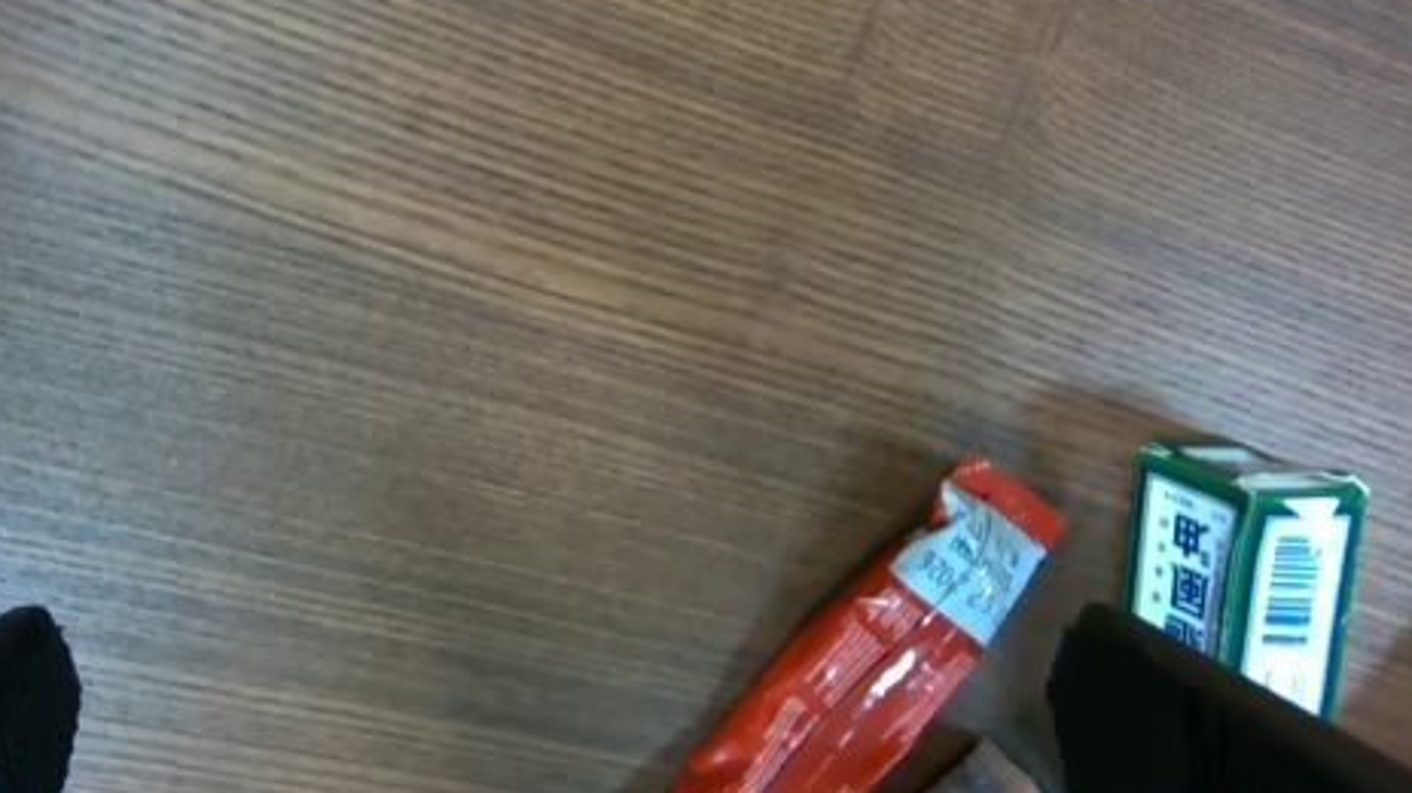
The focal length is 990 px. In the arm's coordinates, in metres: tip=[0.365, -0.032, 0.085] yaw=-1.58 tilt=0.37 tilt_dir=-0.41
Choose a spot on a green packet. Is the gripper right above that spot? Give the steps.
Green packet: at (1248, 520)
Where the gripper would land: (491, 424)
Error right in the image: about 0.141 m
Error up in the image: about -0.016 m
Image right, in the arm's axes = (cos(yaw), sin(yaw)) = (cos(-1.58), sin(-1.58)) = (-0.009, -1.000)
Image up, in the arm's axes = (-sin(yaw), cos(yaw)) = (1.000, -0.009)
Move = error right * image right + error up * image up = 0.141 * (-0.009, -1.000) + (-0.016) * (1.000, -0.009) = (-0.017, -0.141) m
New position = tip + move = (0.365, -0.032) + (-0.017, -0.141) = (0.348, -0.173) m
Distance to move = sqrt((-0.017)^2 + (-0.141)^2) = 0.142 m
Lined up (within 0.02 m)? 0.142 >= 0.02, so no
